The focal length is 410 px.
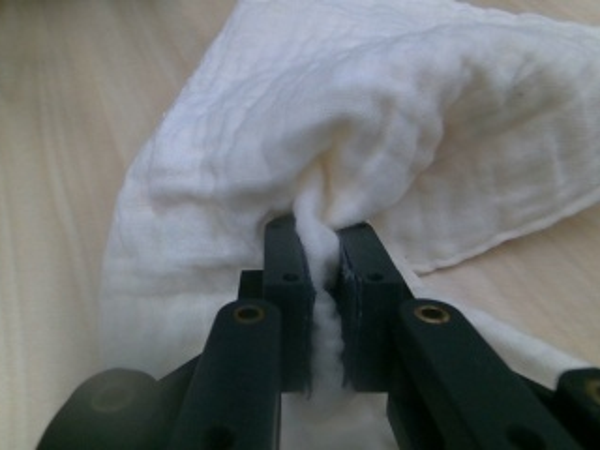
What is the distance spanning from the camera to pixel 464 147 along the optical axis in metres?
0.095

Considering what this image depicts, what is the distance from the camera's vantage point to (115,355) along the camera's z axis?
9.4 centimetres

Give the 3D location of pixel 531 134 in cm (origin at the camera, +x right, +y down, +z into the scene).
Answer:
(5.1, -2.0, 9.3)

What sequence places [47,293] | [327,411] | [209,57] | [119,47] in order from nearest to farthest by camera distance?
[327,411], [47,293], [209,57], [119,47]

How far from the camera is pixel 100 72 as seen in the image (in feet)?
0.567

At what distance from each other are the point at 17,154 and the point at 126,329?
0.351ft

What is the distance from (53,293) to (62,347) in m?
0.019

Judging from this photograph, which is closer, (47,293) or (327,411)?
(327,411)

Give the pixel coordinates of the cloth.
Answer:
(405, 120)

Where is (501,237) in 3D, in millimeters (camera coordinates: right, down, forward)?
(48, 3, 99)

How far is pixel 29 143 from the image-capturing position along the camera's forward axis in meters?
0.158

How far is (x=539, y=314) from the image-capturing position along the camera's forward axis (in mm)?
91

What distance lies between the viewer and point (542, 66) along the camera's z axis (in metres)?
0.087

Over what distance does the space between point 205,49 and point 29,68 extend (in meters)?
0.086

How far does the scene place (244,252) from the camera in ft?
0.321

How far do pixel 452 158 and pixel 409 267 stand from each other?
0.028 metres

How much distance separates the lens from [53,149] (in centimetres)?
15.5

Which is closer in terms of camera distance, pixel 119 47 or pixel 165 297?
pixel 165 297
